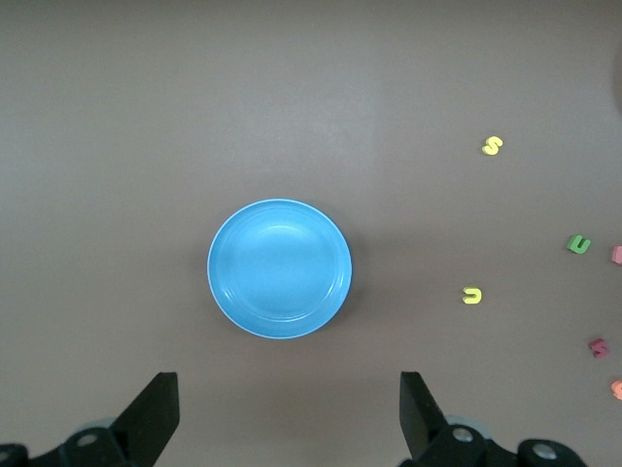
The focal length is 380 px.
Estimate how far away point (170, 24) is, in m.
0.492
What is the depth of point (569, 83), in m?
0.505
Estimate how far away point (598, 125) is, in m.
0.514
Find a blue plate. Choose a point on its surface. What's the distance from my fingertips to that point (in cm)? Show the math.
Where the fingertips would meet: pixel (290, 380), depth ~ 16.4 cm
Blue plate: pixel (280, 269), depth ~ 53.8 cm
Forward = object depth - fingertip depth = 53.8 - 16.4 = 37.4 cm
Right of the fingertips ~ -3.8 cm
Down from the fingertips ~ -1.8 cm
Total distance = sqrt(forward**2 + right**2 + down**2) = sqrt(37.4**2 + (-3.8)**2 + (-1.8)**2) = 37.6 cm
